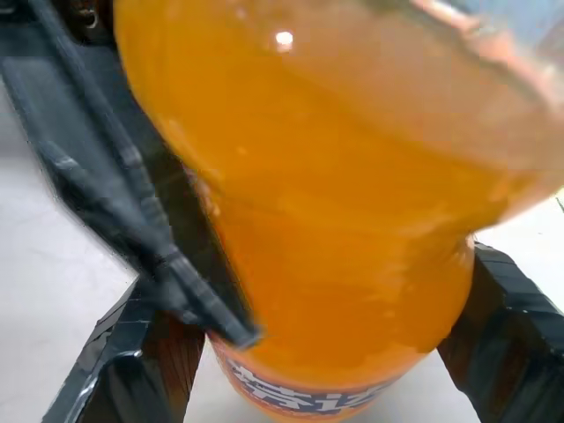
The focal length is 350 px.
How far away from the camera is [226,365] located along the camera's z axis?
75mm

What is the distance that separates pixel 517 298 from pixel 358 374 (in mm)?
31

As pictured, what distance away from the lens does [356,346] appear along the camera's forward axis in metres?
0.058

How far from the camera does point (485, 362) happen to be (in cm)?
6.5

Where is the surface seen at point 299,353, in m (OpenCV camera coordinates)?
(0.003, 0.023, 0.058)

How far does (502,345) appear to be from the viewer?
0.061m

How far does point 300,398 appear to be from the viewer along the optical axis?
66mm

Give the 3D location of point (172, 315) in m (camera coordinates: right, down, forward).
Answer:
(-0.020, 0.020, 0.067)

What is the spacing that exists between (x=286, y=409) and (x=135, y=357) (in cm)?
3.5

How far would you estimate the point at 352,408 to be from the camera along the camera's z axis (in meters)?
0.074

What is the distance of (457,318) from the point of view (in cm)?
7.1

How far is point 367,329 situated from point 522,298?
0.029 metres

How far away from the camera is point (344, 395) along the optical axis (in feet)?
0.211

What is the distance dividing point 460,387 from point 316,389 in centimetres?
3.3

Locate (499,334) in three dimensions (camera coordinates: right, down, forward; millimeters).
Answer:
(39, 22, 62)

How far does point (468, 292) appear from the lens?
2.63 inches

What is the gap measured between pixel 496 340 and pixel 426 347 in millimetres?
13
